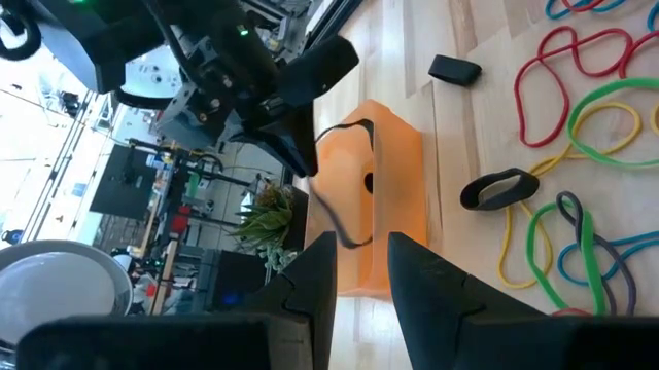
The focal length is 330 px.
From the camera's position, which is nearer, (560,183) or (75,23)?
(75,23)

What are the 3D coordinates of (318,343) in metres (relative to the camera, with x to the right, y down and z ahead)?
(-0.003, 0.031, 0.066)

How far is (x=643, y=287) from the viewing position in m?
0.167

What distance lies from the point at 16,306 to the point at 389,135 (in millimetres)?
364

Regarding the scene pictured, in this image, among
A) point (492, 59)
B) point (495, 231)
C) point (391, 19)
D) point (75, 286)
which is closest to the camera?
point (495, 231)

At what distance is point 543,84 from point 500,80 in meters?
0.040

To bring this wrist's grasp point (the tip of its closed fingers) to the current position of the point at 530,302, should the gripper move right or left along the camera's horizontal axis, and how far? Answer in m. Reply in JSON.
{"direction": "right", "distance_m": 0.117}

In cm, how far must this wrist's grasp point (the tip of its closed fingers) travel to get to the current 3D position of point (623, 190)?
17.1

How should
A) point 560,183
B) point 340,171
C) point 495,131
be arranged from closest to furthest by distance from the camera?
point 560,183 < point 495,131 < point 340,171

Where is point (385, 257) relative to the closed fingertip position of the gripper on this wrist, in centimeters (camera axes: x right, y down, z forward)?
(3.2, 3.6, 15.6)

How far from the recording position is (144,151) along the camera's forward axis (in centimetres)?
308.2

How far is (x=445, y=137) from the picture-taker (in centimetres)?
31.9

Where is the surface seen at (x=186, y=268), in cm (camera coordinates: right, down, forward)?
(-132.8, 73.7, 302.9)

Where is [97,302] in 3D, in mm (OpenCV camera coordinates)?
(-231, 113, 324)

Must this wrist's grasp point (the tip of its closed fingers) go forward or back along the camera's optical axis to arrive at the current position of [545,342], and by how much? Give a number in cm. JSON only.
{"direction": "back", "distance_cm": 7.0}

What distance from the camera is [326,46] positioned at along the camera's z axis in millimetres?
231

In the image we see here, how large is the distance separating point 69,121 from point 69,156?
0.393 meters

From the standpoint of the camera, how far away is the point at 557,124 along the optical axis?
0.227m

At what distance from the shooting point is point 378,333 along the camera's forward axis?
32.8 cm

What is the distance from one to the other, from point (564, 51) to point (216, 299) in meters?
2.721

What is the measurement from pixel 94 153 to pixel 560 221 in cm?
455.2

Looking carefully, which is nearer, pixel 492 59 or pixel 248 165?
pixel 492 59

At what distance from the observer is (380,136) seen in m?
0.310

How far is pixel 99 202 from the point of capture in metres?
2.911

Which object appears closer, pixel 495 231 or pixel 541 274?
pixel 541 274

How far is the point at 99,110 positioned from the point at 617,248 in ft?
15.477

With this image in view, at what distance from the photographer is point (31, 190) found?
345.1 centimetres
